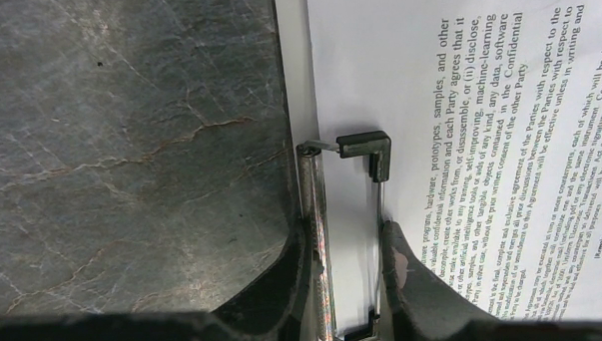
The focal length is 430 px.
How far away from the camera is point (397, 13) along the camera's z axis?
11.4cm

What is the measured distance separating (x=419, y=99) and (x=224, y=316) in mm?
87

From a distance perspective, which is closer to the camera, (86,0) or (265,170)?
(86,0)

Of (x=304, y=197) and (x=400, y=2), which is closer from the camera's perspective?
(x=400, y=2)

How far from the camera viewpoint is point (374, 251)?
0.158 meters

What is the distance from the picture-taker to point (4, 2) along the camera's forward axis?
101mm

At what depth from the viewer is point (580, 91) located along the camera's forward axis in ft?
0.446

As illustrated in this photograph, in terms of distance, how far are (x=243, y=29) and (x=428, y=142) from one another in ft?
0.218

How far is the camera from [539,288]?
0.612 feet

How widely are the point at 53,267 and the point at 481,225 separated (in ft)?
0.477

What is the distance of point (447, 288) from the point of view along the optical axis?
83 mm

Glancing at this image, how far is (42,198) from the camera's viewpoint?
127 millimetres

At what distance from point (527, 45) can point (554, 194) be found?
6.6 centimetres

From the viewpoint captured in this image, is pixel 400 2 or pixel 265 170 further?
pixel 265 170

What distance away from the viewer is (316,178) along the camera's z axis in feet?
0.453

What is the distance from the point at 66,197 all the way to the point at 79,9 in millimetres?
52

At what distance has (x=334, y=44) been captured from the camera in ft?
0.383

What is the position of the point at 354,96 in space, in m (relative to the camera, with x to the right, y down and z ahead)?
(0.016, -0.022, 0.125)

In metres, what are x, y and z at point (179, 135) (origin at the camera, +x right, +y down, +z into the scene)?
(-0.033, -0.010, 0.124)

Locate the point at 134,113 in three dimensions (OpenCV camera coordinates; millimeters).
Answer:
(-43, -15, 119)
